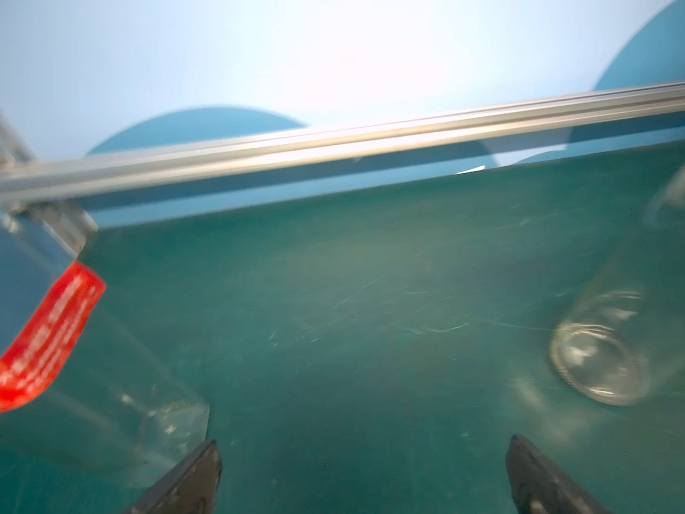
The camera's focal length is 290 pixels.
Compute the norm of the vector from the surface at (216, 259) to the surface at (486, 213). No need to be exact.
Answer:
Estimated: 34 cm.
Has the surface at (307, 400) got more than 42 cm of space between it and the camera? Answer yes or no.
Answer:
no
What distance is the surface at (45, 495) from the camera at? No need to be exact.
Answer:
Roughly 20 cm from the viewpoint.
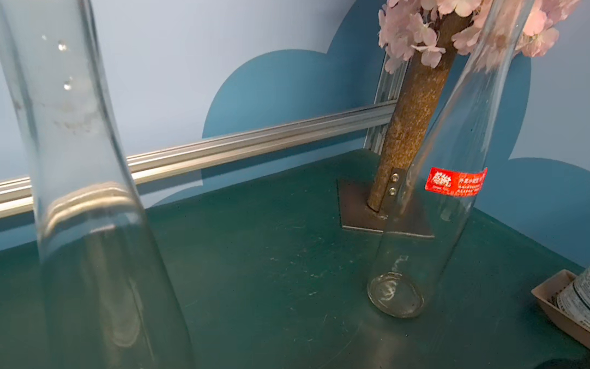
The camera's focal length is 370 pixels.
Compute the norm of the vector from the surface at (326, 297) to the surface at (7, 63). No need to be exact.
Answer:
Estimated: 39 cm.
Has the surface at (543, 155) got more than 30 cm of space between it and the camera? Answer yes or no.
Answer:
yes
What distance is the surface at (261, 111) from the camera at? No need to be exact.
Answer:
Roughly 64 cm from the viewpoint.
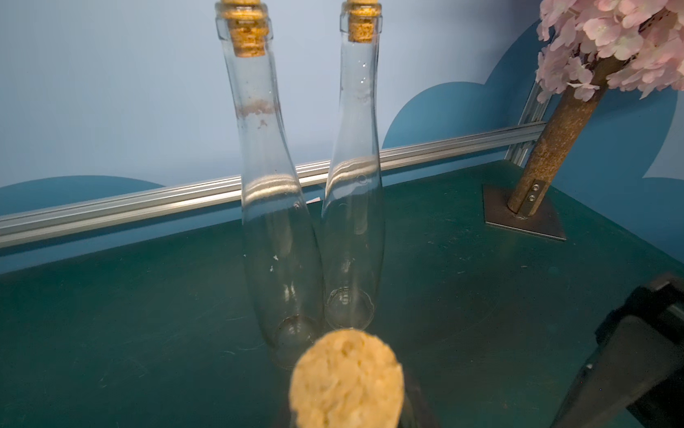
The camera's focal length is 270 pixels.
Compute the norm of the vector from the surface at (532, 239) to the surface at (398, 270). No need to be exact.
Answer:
Estimated: 28 cm.
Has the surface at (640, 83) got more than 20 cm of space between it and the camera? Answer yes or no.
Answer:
yes
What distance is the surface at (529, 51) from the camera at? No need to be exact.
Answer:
Roughly 60 cm from the viewpoint.
